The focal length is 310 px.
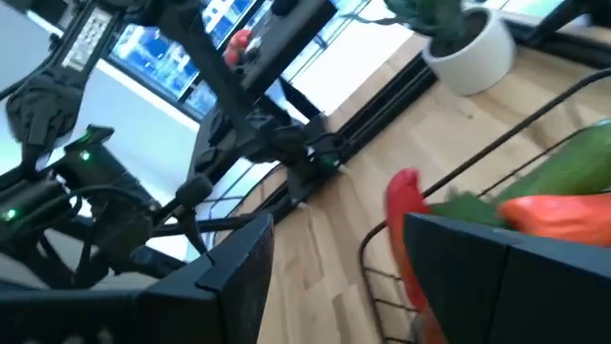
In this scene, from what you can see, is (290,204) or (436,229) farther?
(290,204)

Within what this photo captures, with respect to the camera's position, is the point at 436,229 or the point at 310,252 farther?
the point at 310,252

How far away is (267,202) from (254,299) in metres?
0.59

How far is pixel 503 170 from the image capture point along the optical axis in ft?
1.14

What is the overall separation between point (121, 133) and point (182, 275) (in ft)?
11.23

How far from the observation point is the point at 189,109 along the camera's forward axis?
3299 millimetres

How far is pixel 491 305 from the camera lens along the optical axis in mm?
62

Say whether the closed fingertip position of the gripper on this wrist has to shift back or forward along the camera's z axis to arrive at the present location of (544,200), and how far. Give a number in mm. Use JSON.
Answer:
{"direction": "forward", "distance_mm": 80}

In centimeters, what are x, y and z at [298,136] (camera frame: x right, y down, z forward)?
(-2.4, -6.5, 54.6)

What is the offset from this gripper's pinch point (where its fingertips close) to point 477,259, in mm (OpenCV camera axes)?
(25, 0, -42)

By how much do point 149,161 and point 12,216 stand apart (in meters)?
3.10

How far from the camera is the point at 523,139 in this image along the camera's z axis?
34.9 centimetres

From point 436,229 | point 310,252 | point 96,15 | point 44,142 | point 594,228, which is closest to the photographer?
point 436,229

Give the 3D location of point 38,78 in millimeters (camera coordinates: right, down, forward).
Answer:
(-284, -98, 318)

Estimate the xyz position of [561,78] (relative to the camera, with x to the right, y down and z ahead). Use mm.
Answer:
(291, -110, 356)

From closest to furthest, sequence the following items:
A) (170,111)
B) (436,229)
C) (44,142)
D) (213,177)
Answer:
(436,229), (44,142), (213,177), (170,111)

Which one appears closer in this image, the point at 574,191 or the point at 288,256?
the point at 574,191

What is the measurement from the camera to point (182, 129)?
326.5cm

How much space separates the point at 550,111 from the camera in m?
0.34

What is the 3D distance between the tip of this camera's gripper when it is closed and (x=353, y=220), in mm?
375

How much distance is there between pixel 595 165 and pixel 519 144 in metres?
0.17

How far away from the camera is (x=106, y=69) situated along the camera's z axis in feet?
9.50

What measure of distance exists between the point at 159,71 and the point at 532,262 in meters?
3.60

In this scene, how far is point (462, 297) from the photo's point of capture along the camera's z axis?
72 mm

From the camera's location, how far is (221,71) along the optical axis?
1.623 feet

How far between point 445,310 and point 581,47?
422mm

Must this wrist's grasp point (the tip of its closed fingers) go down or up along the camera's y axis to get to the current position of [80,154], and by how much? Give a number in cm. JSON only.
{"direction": "up", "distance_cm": 3.9}
